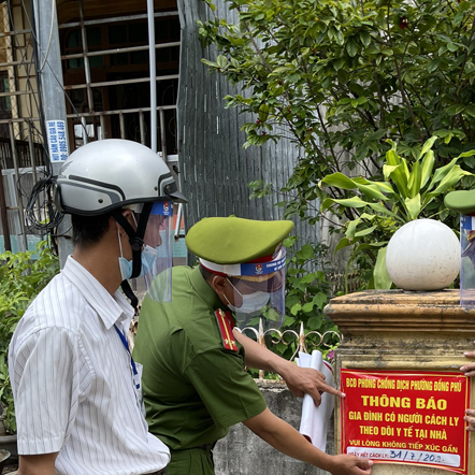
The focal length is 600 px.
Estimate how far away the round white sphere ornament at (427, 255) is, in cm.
228.7
